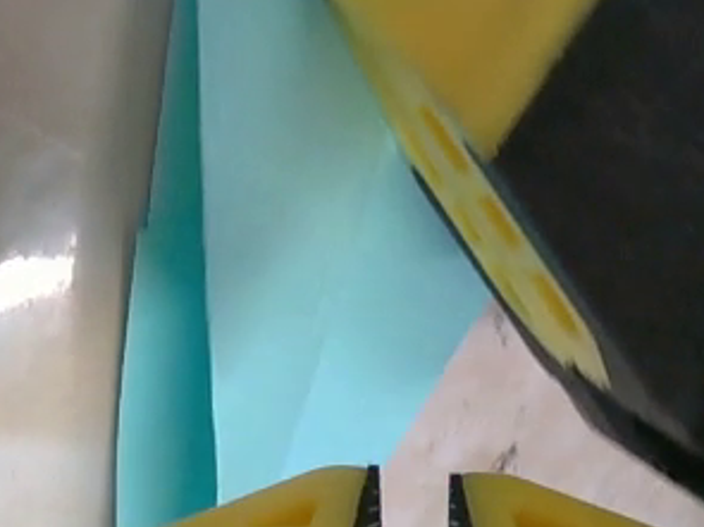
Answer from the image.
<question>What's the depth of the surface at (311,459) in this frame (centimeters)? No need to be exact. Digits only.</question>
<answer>16</answer>
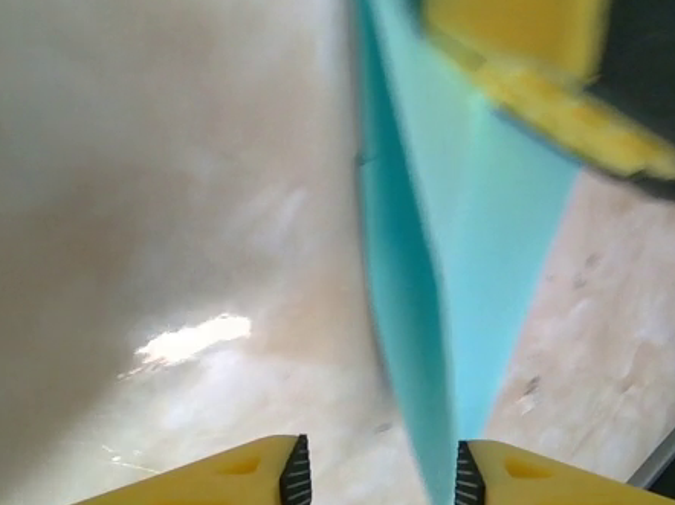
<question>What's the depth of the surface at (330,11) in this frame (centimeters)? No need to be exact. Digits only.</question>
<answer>12</answer>
